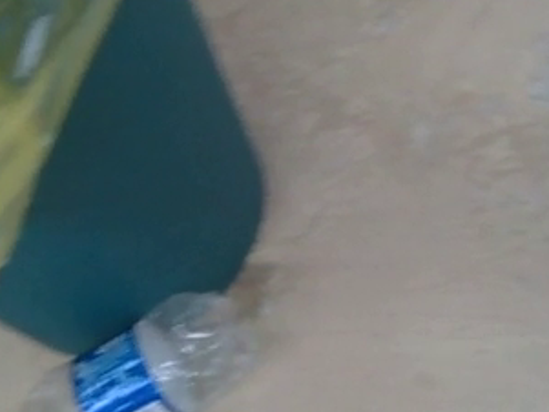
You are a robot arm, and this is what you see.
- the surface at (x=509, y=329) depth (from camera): 366 millimeters
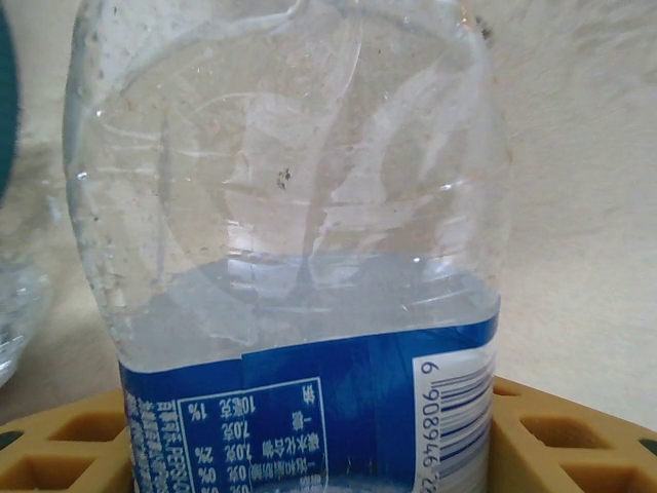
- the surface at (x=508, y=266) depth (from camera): 143 millimeters
